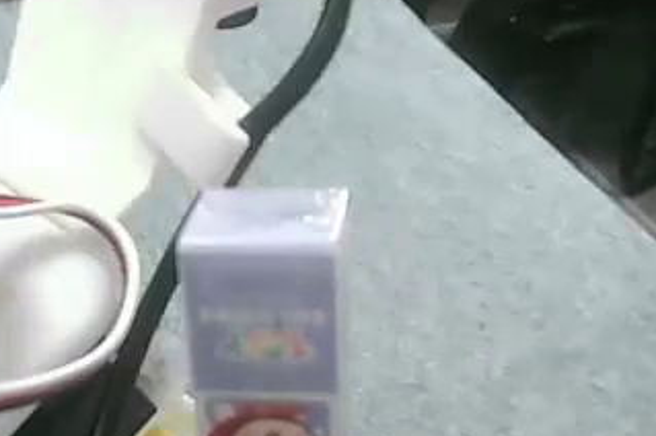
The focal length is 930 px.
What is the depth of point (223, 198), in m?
0.12
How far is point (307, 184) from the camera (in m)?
0.52
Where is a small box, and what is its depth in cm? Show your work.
Pixel: (264, 354)
Opposite edges: (197, 429), (341, 430)
Size in pixels = √((341 - 197)² + (430 - 429)²) = 144 px
True size ≈ 1.8 cm
Depth = focal length × true size / size in pixels = 930 × 1.8 / 144 = 11.6 cm
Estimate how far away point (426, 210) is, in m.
0.53
